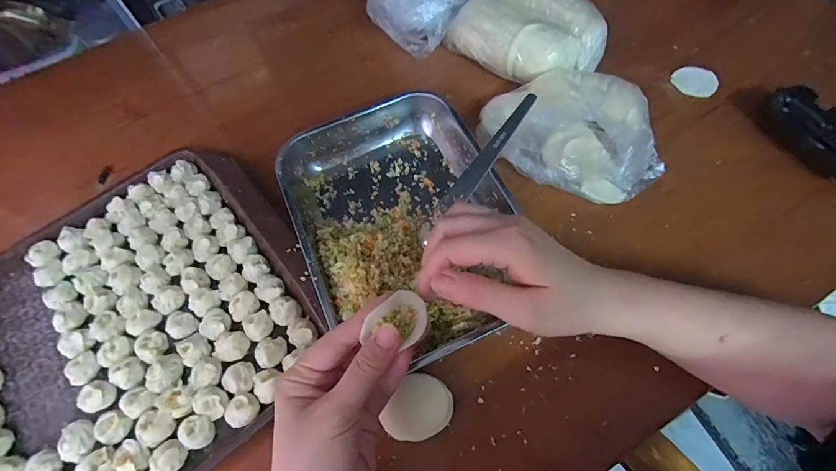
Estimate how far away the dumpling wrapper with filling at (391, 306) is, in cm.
25.4
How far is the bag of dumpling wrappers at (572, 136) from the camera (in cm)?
38.9
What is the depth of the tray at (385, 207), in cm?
36.3
